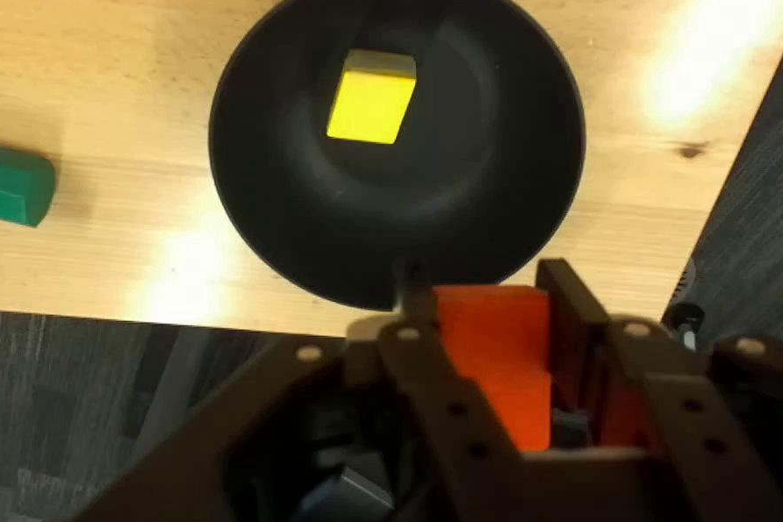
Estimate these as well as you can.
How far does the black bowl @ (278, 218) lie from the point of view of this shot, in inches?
About 13.3 inches
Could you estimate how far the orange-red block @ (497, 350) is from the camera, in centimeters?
About 14.7 centimeters
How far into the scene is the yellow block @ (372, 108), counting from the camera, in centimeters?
About 30.1 centimeters
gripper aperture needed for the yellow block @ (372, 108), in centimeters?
About 3.3 centimeters
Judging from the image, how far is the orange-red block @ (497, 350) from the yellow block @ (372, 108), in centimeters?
About 18.5 centimeters
